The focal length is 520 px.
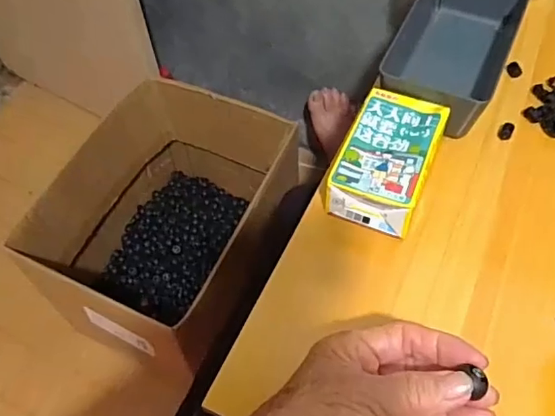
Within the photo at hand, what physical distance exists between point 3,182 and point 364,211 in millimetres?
1047

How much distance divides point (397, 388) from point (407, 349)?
0.117ft

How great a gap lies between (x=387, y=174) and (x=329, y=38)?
0.531 m

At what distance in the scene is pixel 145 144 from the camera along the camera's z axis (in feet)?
2.972

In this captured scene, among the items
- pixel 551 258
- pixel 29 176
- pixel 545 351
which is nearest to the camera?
pixel 545 351

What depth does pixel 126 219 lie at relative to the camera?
0.969 m

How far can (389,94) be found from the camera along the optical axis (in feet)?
1.389

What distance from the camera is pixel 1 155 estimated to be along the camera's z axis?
3.990 ft

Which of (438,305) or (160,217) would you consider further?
(160,217)

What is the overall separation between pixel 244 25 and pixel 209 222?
36.4 centimetres

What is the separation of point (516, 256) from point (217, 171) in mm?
692

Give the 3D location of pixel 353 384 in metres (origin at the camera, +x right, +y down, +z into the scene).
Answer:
(0.038, 0.088, 0.262)

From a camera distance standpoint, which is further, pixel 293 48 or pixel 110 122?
pixel 293 48

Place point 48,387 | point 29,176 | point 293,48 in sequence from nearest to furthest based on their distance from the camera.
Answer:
point 48,387, point 293,48, point 29,176

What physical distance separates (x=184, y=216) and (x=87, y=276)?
10.24 inches

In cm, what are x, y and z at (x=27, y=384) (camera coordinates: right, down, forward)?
(-39.7, 27.9, 82.6)

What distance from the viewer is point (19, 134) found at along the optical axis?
1260 mm

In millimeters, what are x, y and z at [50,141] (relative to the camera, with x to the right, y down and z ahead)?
(-561, -166, 1290)

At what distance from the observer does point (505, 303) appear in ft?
1.203

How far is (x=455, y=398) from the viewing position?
0.266 m

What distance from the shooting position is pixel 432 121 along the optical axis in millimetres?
404

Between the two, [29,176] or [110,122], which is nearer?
[110,122]

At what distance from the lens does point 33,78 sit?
131.6 cm
